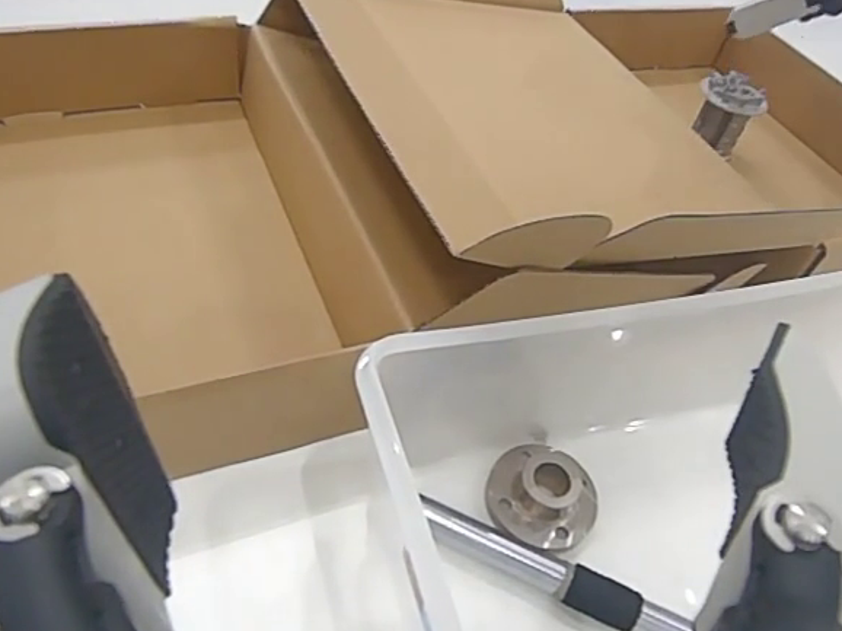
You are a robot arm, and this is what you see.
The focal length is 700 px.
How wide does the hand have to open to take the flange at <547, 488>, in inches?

2.2 in.

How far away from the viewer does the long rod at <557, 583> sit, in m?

0.324 m.

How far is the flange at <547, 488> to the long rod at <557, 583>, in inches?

1.8 in.

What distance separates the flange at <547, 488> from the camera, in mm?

347 mm.

